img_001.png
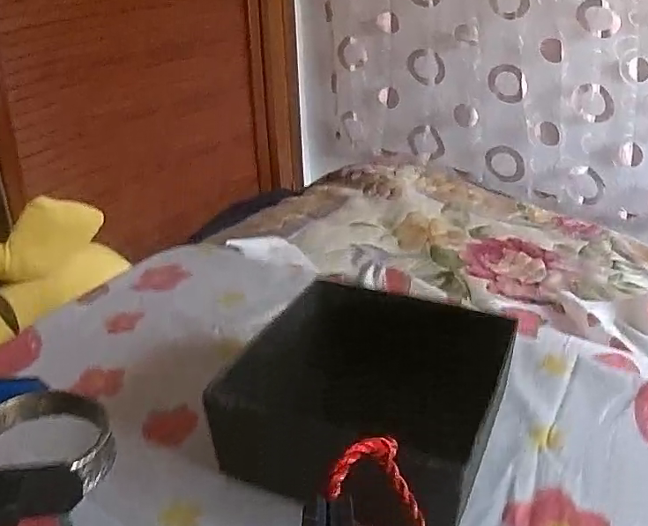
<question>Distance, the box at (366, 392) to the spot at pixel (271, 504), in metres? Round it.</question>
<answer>Estimated: 0.10 m.</answer>
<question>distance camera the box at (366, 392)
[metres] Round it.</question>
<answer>It's roughly 0.33 m from the lens.</answer>
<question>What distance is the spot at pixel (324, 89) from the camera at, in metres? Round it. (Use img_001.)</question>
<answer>The depth is 2.30 m.</answer>
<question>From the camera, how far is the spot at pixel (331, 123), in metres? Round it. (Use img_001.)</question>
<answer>2.36 m from the camera.</answer>
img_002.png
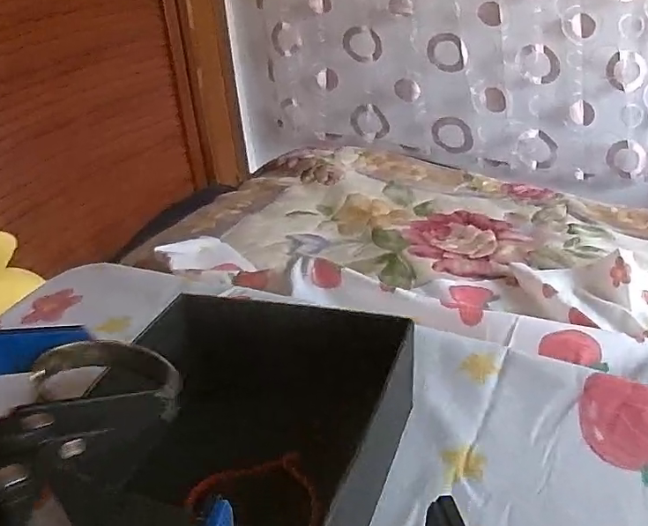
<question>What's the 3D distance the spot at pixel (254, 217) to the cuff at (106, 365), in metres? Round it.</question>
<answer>Roughly 0.92 m.</answer>
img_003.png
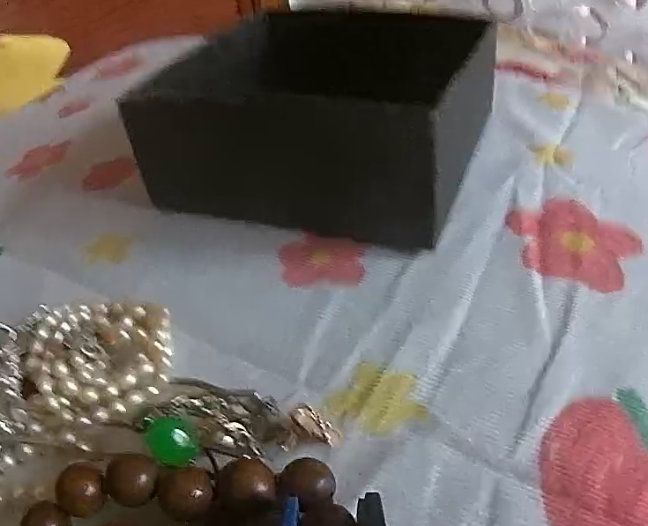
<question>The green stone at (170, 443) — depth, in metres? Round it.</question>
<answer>Roughly 0.13 m.</answer>
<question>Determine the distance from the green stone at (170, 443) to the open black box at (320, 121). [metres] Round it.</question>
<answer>Roughly 0.11 m.</answer>
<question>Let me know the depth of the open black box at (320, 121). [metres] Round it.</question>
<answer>Looks like 0.17 m.</answer>
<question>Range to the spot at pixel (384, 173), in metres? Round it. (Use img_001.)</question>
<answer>It's 1.41 m away.</answer>
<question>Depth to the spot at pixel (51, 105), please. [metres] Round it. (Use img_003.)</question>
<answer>Its depth is about 0.39 m.</answer>
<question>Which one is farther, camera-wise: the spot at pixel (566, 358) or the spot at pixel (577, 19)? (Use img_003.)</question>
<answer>I think the spot at pixel (577, 19).</answer>
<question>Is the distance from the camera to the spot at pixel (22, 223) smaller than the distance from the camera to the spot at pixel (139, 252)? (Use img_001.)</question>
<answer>Yes.</answer>
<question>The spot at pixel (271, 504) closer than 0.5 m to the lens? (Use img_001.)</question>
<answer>Yes.</answer>
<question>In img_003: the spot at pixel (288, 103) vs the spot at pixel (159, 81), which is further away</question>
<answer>The spot at pixel (159, 81) lies farther out.</answer>
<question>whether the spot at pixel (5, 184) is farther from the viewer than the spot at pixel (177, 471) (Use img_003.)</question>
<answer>Yes.</answer>
